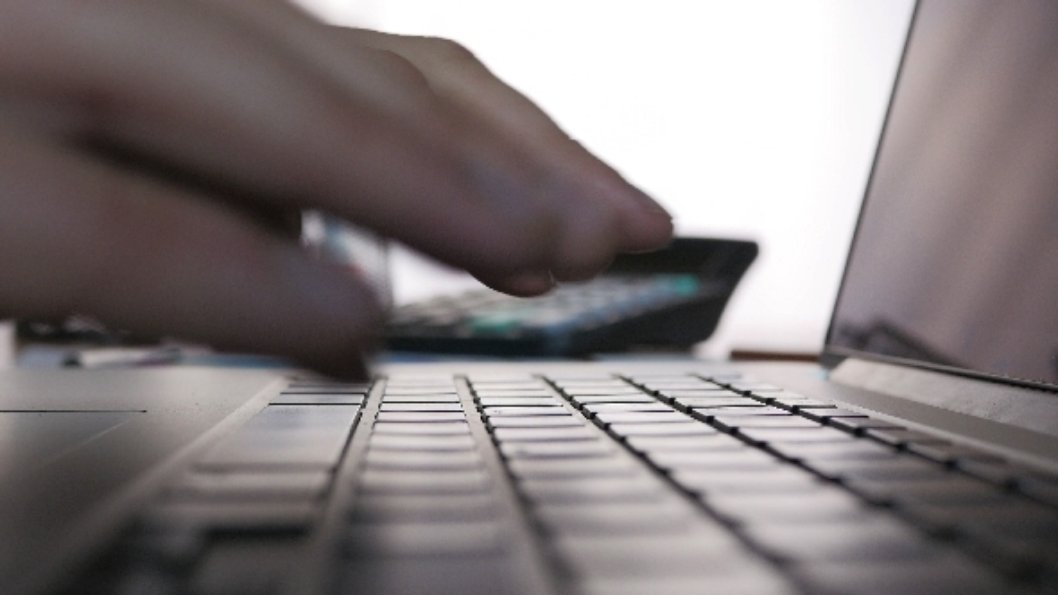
Query: Is it the keyboard key at <655, 556> or the spacebar that's closer to the camera?
[A] the keyboard key
[B] the spacebar
Result: [A] the keyboard key
Query: In the real world, how long is the keyboard key at <655, 556>?
Result: 0.6 inches
